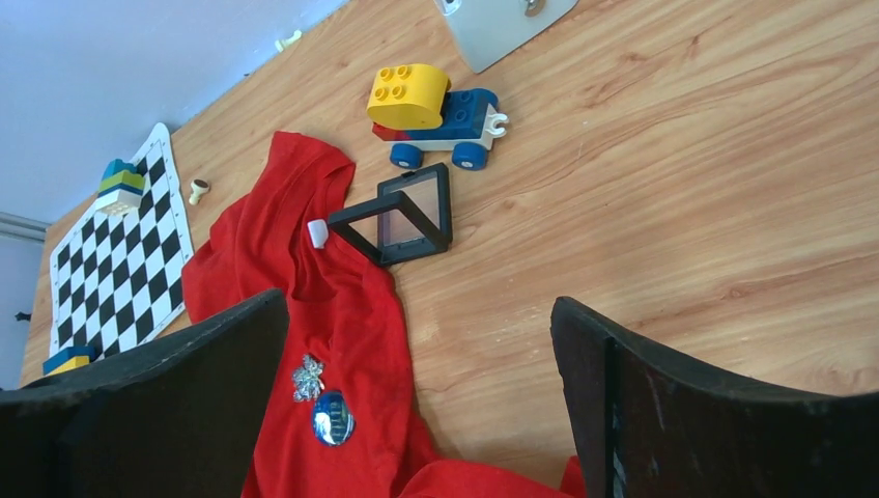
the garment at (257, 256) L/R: left
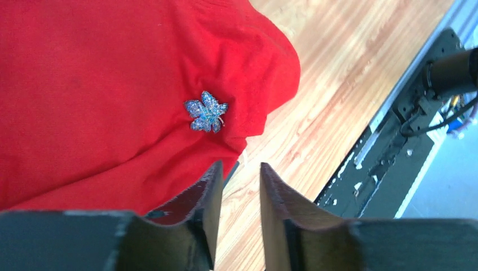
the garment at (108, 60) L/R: left
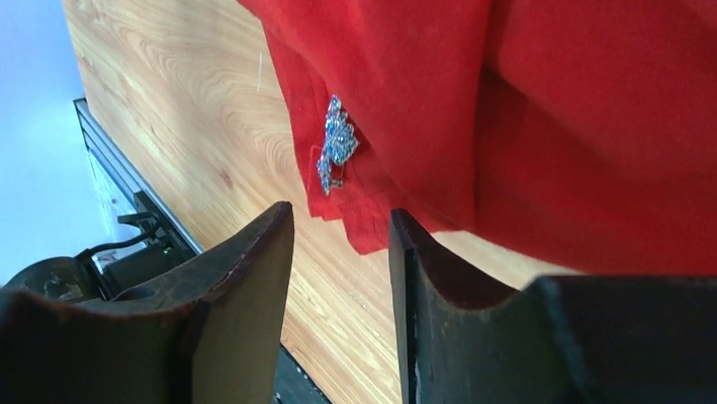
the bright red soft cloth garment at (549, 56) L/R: right
